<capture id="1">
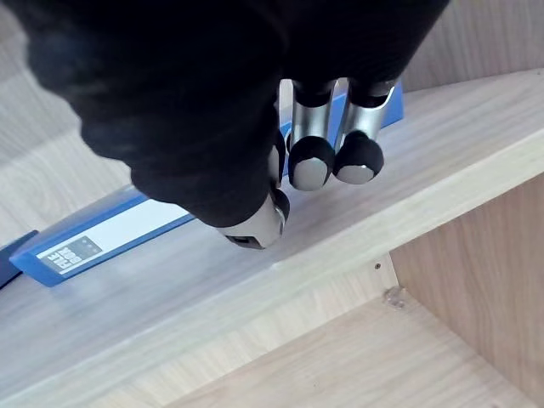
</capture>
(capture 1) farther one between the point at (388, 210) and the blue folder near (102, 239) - The blue folder near (102, 239)
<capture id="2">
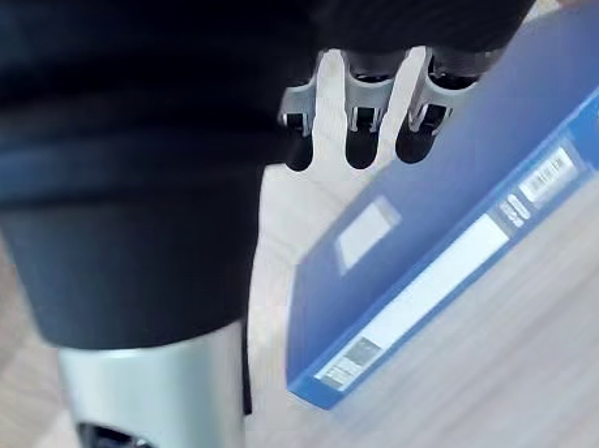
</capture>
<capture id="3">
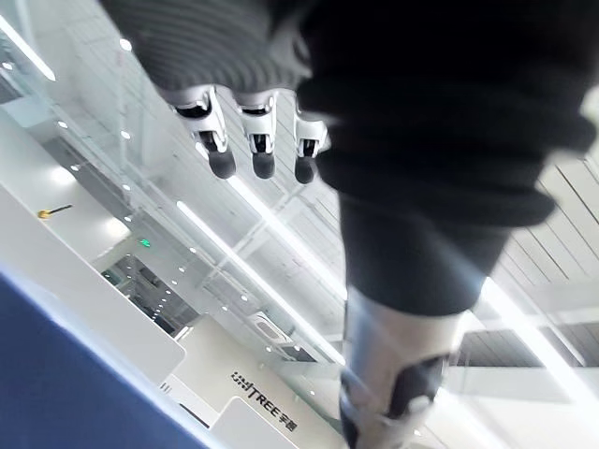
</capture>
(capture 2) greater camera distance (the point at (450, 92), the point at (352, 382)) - The point at (352, 382)
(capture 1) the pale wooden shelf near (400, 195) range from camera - 4.7 inches
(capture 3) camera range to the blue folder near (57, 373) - 3.5 inches
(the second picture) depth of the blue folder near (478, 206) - 9.0 inches
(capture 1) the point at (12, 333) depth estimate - 6.4 inches
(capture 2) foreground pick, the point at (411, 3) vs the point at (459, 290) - The point at (411, 3)
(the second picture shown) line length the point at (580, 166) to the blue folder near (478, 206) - 2.2 inches
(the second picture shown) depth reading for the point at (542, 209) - 9.0 inches
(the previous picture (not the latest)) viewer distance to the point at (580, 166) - 8.7 inches
